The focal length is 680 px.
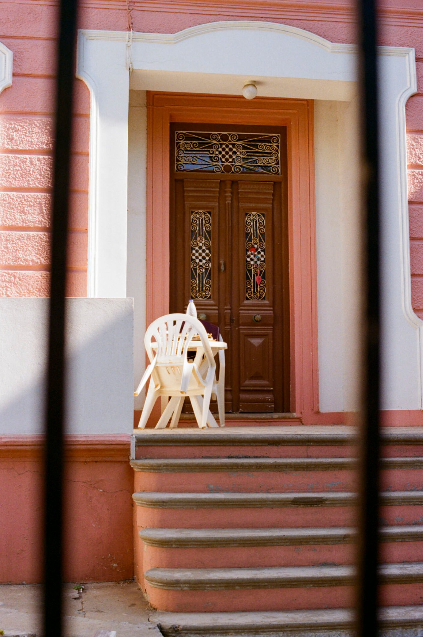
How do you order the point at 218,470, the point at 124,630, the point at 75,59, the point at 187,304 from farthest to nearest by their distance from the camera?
the point at 187,304
the point at 218,470
the point at 124,630
the point at 75,59

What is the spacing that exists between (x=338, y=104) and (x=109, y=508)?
455 centimetres

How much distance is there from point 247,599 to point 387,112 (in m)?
4.34

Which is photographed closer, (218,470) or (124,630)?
(124,630)

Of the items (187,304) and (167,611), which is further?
(187,304)

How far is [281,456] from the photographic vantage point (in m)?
4.15

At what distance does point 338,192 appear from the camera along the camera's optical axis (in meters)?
6.68

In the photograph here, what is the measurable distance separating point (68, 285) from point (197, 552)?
9.47ft

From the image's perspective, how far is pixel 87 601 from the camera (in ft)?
11.8

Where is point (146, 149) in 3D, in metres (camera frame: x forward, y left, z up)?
(6.55, 0.63, 1.62)

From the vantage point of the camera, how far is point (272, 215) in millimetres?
6921

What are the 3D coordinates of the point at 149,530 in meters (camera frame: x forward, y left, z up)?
(3.67, 0.33, -1.14)

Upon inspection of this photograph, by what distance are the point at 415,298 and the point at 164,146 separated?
2.77 metres

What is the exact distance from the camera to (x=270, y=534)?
359 cm

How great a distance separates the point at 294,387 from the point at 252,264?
4.27 feet

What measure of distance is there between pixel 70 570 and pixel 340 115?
4828mm

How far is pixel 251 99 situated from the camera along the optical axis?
6471 millimetres

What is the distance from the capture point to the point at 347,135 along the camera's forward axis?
6429mm

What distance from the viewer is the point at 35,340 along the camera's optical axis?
4214 mm

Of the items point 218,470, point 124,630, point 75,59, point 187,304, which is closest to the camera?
point 75,59

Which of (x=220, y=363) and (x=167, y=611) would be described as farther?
(x=220, y=363)

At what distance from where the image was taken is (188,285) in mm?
6765

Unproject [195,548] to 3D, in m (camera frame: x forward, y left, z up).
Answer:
(3.54, 0.08, -1.19)
